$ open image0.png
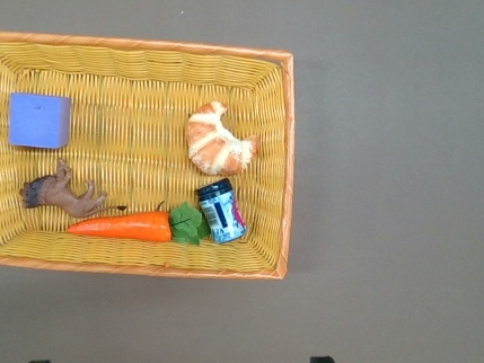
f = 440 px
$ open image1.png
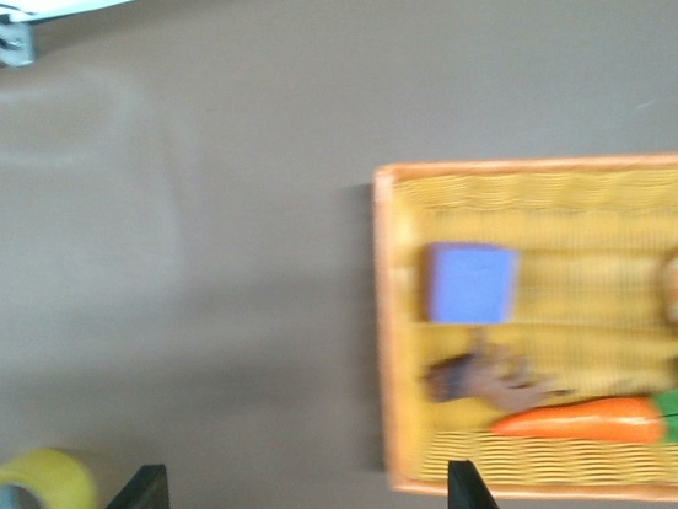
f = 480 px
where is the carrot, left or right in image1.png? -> Right
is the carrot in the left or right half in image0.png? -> Left
